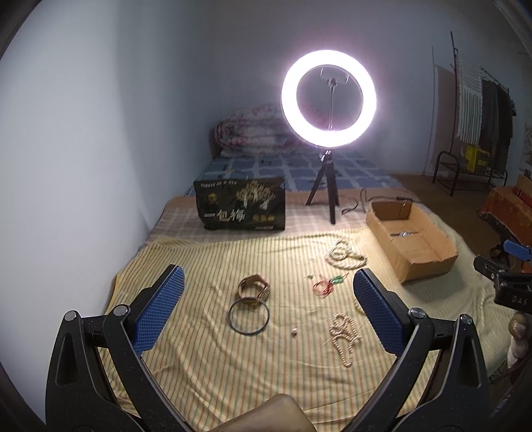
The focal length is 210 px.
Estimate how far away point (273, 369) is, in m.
0.238
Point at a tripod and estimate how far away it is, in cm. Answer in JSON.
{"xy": [331, 180], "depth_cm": 56.1}
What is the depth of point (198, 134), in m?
1.007
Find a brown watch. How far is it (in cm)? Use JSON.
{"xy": [252, 286], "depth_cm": 38.5}
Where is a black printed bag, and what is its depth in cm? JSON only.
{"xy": [241, 207], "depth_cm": 53.3}
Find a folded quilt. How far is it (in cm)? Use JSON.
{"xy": [252, 132], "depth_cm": 121.5}
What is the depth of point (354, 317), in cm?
30.4
